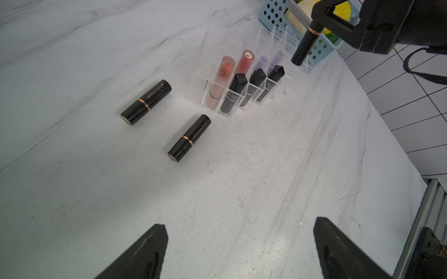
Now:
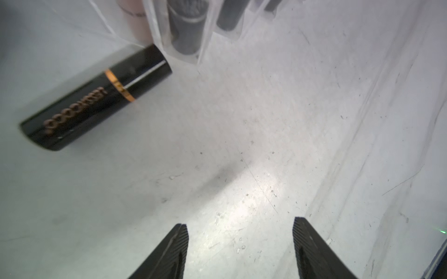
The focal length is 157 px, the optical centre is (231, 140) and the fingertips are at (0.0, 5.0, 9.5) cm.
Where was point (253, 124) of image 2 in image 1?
[252, 144]
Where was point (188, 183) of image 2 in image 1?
[221, 166]
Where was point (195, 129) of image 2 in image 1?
[226, 142]
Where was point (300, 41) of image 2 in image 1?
[273, 113]
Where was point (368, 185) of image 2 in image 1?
[322, 192]
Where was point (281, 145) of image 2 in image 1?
[266, 157]
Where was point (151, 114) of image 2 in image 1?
[209, 134]
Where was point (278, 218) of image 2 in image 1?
[267, 198]
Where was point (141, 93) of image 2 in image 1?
[207, 126]
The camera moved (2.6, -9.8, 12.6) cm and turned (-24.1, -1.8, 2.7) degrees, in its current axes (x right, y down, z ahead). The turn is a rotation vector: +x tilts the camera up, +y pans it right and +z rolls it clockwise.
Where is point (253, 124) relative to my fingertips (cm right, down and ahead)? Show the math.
In image 1: (252, 144)
Lens distortion: small
With the camera's turn undone = (252, 144) rotated by (24.1, 1.8, -2.7) degrees = (258, 73)
Parallax in y = 73 - 124 = -51 px
Pixels from centre = 73 - 140 = -67 px
Depth = (focal length × move down - pixels from centre × move ahead) / parallax = (157 × (-9.8) - (-67) × 12.6) / (-51) = (-1538.6 - (-844.2)) / (-51) = -694.4 / (-51) = 13.6 cm
Right of the camera = (x - centre x) × depth / focal length = (253 - 231) × 13.6 / 157 = 1.9 cm
Down from the camera = (y - centre y) × depth / focal length = (124 - 140) × 13.6 / 157 = -1.4 cm
Offset = (right, down, depth) - fingertips = (1.9, -1.4, 13.6) - (0.0, 5.0, 9.5) = (1.9, -6.4, 4.1) cm
Would closing now pinch that exact spot? no
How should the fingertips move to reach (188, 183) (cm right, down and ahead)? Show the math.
In image 1: (221, 166)
Lens distortion: small
With the camera's turn undone = (221, 166) rotated by (24.1, 1.8, -2.7) degrees = (226, 99)
Parallax in y = 99 - 183 = -84 px
Pixels from centre = 99 - 140 = -41 px
Depth = (focal length × move down - pixels from centre × move ahead) / parallax = (157 × (-9.8) - (-41) × 12.6) / (-84) = (-1538.6 - (-516.6)) / (-84) = -1022 / (-84) = 12.2 cm
Right of the camera = (x - centre x) × depth / focal length = (188 - 231) × 12.2 / 157 = -3.3 cm
Down from the camera = (y - centre y) × depth / focal length = (183 - 140) × 12.2 / 157 = 3.3 cm
Offset = (right, down, depth) - fingertips = (-3.3, 3.3, 12.2) - (0.0, 5.0, 9.5) = (-3.3, -1.7, 2.7) cm
Would closing now pinch that exact spot? no
